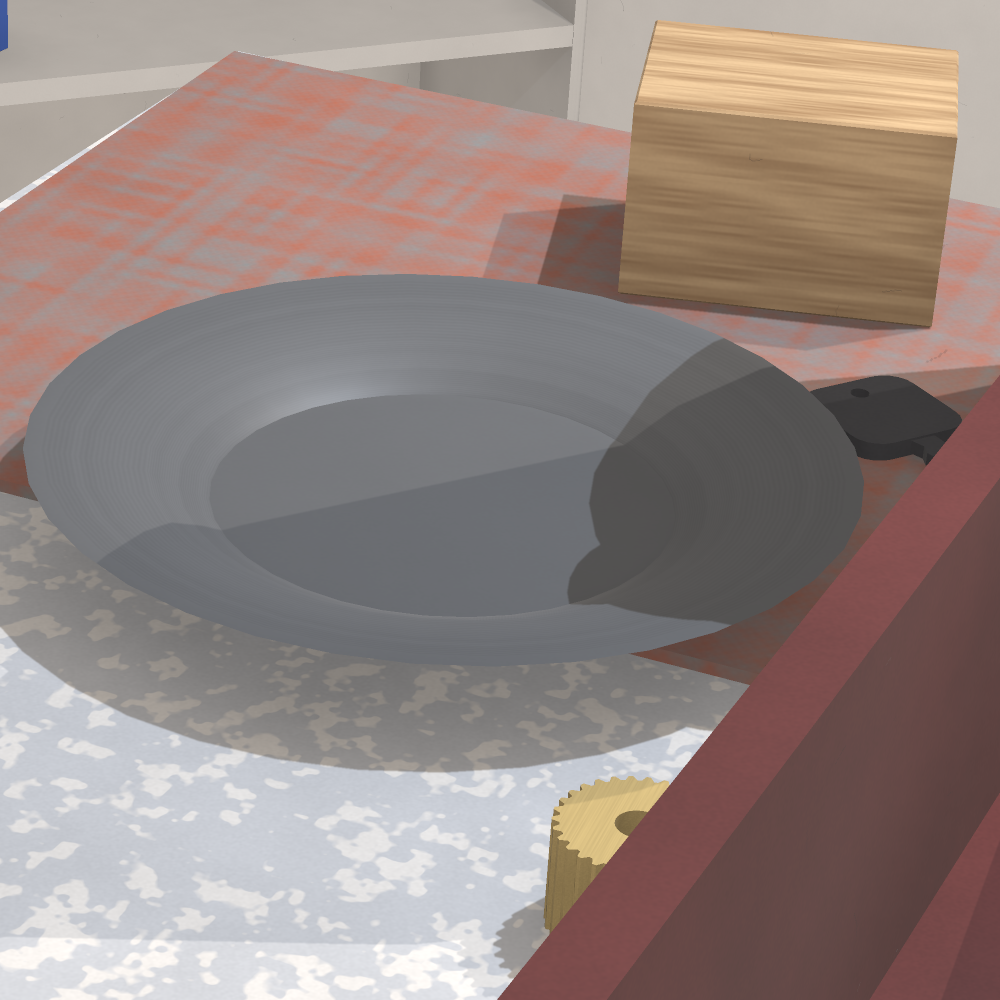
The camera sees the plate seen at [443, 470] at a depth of 605 mm.
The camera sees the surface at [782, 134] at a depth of 668 mm.
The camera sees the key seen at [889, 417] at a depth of 637 mm.
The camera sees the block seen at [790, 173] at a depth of 672 mm.
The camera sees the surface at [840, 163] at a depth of 669 mm.
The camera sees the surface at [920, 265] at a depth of 677 mm.
